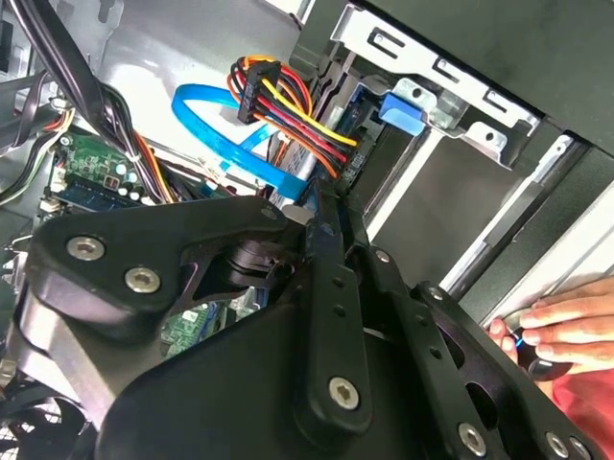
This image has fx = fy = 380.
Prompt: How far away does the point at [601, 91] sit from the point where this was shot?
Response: 129 mm

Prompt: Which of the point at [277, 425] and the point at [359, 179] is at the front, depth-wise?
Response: the point at [277, 425]

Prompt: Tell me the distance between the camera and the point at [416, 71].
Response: 127 mm

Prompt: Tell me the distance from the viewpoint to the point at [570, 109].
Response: 131 mm

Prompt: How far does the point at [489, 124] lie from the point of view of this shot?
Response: 147 mm

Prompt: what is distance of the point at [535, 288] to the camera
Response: 400 mm

